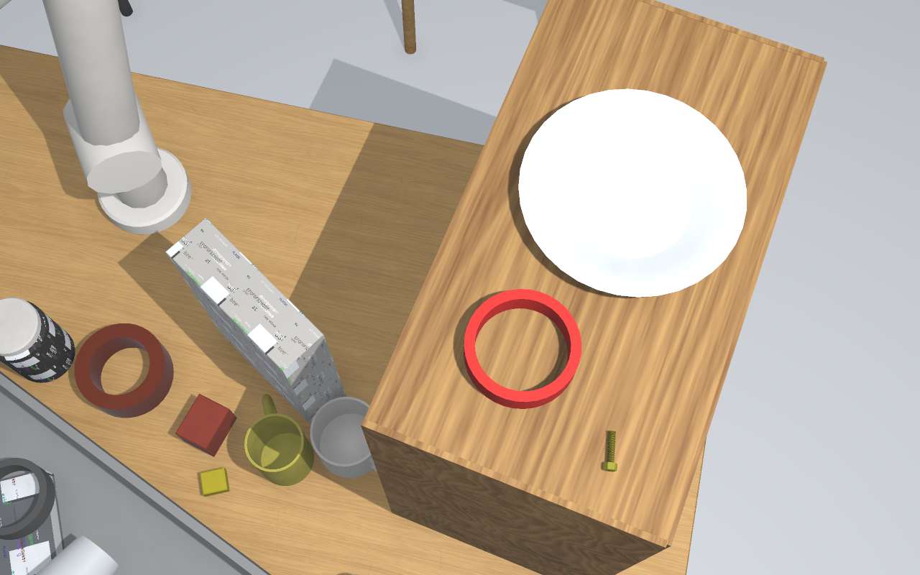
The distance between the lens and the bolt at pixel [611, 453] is 2.7 ft.
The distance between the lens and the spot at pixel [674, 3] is 8.4 ft.
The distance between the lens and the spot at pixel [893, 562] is 6.9 ft.
